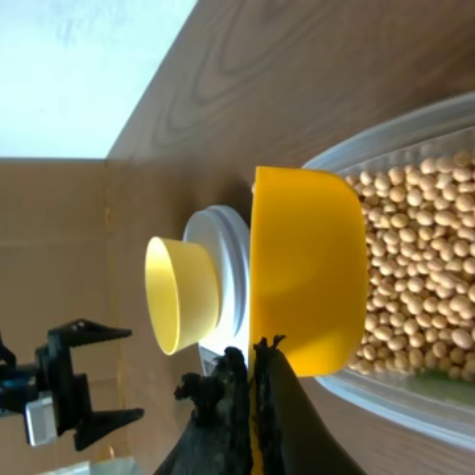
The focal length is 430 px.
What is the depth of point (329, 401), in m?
0.331
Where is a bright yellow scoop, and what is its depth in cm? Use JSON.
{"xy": [309, 231], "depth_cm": 11.6}
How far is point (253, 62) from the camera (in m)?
0.410
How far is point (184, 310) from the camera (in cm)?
38.8
